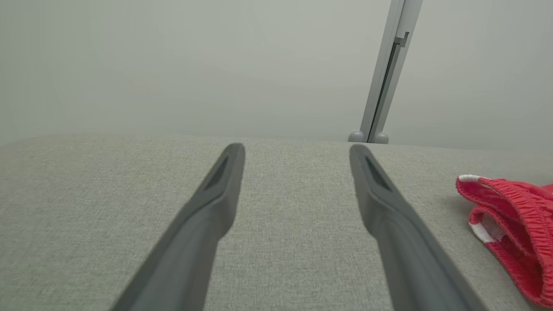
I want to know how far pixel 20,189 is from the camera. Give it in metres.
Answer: 0.298 m, roughly.
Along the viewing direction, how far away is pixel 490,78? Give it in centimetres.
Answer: 63.2 cm, roughly.
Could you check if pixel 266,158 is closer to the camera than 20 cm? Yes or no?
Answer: no
